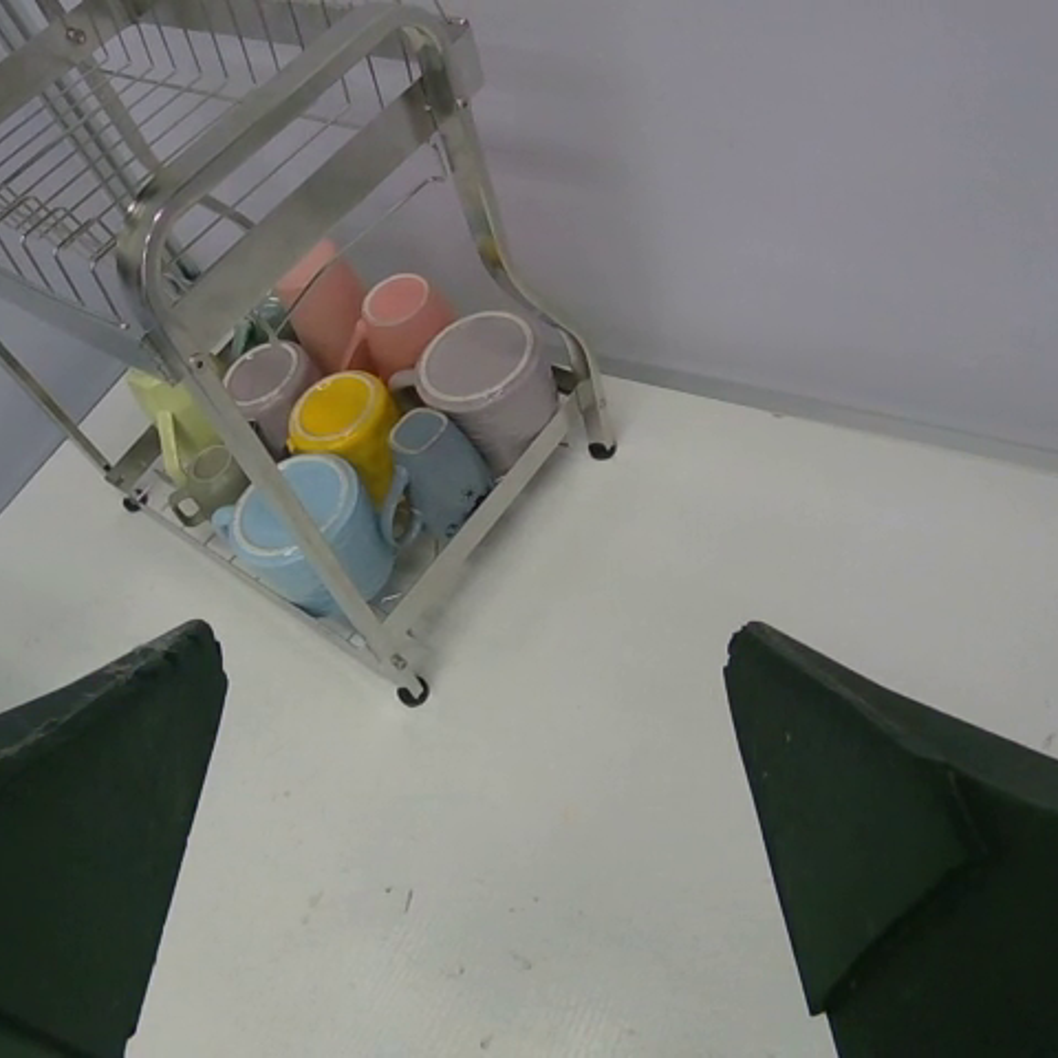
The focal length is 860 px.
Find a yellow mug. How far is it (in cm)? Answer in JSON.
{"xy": [344, 417], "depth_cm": 65.0}
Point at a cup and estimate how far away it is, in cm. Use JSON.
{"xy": [448, 474], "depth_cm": 62.0}
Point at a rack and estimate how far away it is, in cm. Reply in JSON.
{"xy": [175, 98], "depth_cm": 68.0}
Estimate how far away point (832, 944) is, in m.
0.106
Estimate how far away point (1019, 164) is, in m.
0.484
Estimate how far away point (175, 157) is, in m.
0.335
